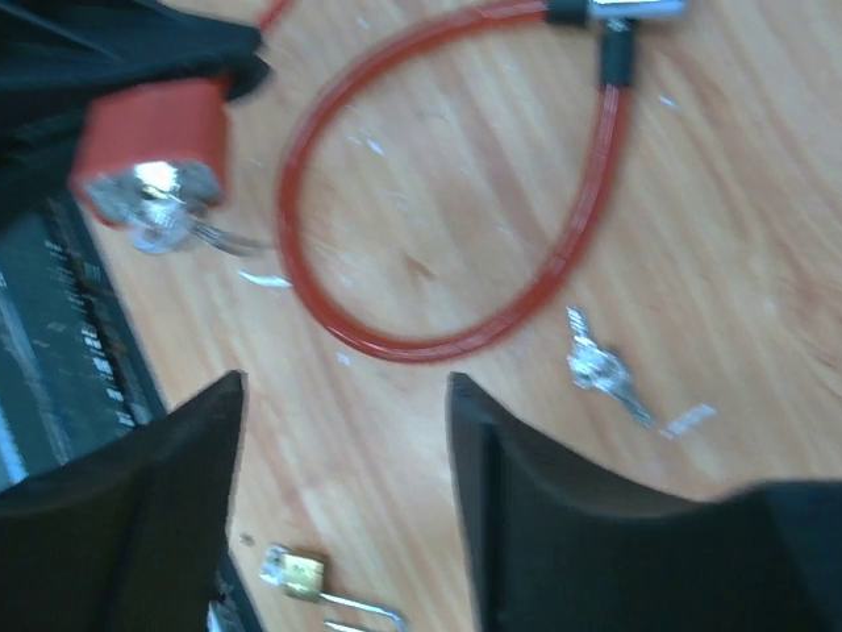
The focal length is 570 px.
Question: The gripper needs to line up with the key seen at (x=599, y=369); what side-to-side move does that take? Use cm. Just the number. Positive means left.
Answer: -12.3

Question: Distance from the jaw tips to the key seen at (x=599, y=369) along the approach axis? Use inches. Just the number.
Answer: 3.3

